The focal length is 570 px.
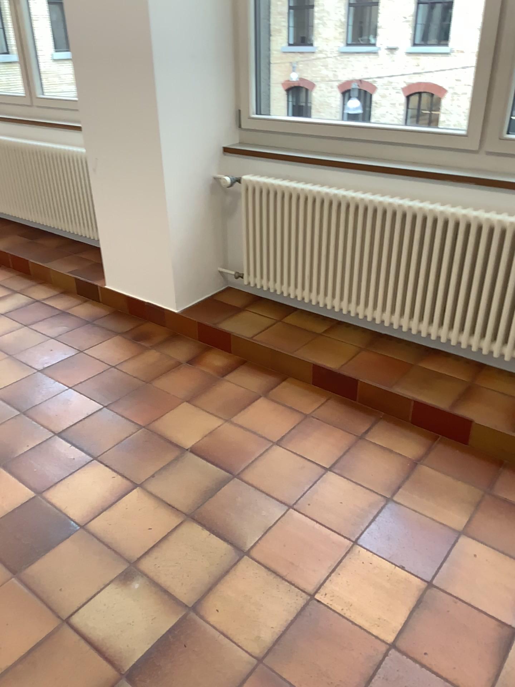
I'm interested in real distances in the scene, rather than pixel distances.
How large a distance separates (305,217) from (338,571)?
1679 mm

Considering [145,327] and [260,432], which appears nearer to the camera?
[260,432]

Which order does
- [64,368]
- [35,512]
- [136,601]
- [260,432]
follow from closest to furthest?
[136,601] < [35,512] < [260,432] < [64,368]

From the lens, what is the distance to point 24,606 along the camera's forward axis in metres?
1.64

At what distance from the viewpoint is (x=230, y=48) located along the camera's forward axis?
2938 mm

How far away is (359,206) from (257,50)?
1.12m

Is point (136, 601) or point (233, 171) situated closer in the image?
point (136, 601)

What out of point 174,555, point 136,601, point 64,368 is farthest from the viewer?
point 64,368

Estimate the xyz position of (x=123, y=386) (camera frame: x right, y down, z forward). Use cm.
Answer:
(-63, 24, 269)

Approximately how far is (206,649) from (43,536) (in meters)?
0.69

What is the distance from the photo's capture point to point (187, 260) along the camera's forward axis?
10.2 feet

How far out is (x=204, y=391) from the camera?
2648 millimetres

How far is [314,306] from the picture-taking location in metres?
2.99

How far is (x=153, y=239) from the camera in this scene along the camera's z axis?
9.88 feet

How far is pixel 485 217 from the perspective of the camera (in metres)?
2.26

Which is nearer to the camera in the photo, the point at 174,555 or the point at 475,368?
the point at 174,555

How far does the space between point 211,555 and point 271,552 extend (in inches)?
7.4

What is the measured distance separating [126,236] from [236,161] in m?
0.75

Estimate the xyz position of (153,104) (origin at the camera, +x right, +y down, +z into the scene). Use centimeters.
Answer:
(-48, -108, 266)

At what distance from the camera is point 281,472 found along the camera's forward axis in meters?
2.15

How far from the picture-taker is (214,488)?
6.80 ft

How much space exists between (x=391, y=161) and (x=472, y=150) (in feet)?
1.18

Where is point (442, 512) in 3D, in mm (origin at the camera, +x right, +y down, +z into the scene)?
(639, 606, 1951)
